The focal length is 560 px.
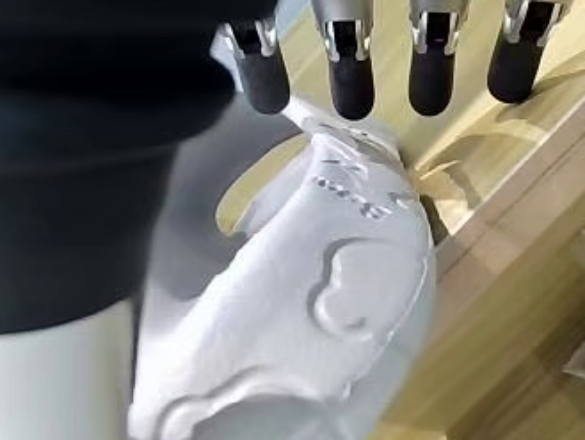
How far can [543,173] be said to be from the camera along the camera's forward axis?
13.9 centimetres

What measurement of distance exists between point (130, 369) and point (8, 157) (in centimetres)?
3.8

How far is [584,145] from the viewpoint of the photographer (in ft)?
0.445

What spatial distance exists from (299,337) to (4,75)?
3.30 inches

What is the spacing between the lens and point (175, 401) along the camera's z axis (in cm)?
12.2

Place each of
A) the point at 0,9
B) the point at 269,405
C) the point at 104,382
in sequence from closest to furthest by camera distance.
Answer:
1. the point at 0,9
2. the point at 104,382
3. the point at 269,405

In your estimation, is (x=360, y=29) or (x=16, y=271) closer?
(x=16, y=271)

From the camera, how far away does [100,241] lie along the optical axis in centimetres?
6.6

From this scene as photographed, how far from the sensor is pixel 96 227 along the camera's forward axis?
0.065 metres

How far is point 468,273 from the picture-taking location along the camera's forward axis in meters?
0.150

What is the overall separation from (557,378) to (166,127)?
374 mm

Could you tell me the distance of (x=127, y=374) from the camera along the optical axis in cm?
8.2

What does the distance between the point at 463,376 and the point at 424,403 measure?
0.037 meters

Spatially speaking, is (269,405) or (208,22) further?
(269,405)

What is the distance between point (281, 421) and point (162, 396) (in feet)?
0.083

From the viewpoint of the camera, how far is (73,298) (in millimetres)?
68

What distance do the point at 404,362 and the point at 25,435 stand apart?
0.243ft

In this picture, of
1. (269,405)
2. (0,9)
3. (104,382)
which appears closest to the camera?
(0,9)

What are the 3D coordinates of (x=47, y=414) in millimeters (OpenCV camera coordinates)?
(-30, 24, 75)

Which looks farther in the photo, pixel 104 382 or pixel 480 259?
pixel 480 259

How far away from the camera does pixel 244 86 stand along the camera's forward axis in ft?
0.557

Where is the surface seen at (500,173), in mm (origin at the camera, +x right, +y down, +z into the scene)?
(57, -13, 147)

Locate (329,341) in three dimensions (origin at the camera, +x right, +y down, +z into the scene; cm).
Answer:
(0.8, 2.6, 12.3)
